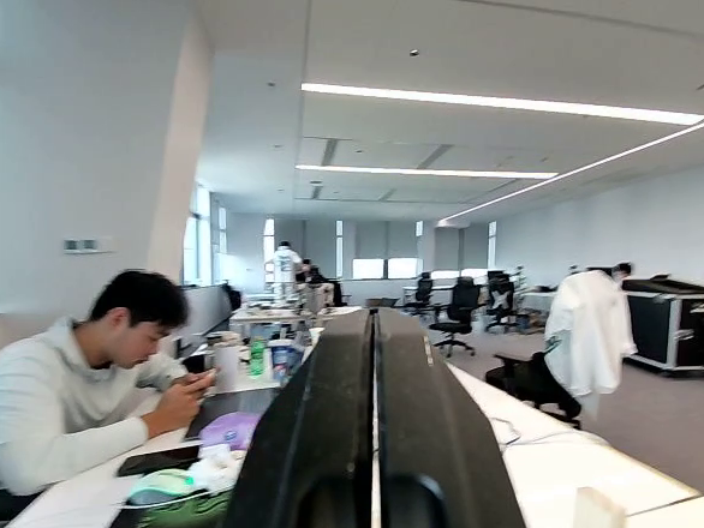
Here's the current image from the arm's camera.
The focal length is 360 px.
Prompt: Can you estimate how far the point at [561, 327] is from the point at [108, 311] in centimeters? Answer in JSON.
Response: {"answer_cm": 199.5}

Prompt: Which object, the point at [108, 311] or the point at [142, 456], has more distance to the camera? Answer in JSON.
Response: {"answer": "point at [108, 311]"}

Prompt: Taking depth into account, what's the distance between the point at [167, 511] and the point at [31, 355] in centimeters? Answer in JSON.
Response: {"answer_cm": 54.9}

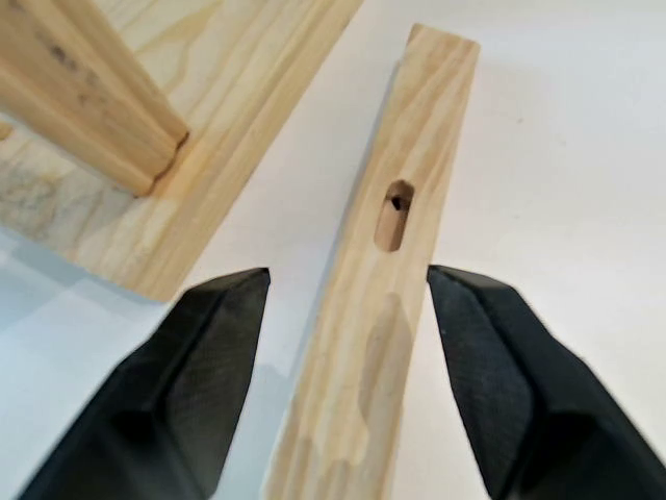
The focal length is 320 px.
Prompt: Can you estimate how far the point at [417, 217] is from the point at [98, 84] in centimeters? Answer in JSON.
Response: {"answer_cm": 12.7}

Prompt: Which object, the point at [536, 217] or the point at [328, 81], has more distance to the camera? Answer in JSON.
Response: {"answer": "point at [328, 81]"}

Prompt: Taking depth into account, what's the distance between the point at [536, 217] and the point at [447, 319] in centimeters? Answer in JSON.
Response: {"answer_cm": 9.9}

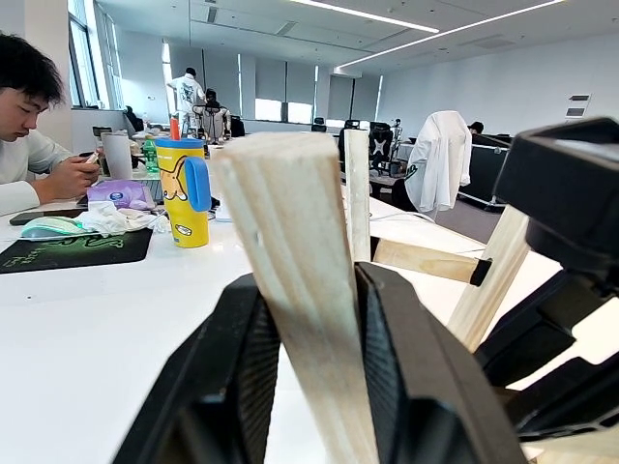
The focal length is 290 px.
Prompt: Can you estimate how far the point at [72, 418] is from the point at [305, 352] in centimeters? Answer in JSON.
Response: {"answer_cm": 29.5}

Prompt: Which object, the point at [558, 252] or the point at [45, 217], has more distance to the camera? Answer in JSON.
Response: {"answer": "point at [45, 217]"}

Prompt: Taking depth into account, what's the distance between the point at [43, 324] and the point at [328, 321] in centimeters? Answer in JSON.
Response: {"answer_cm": 45.4}

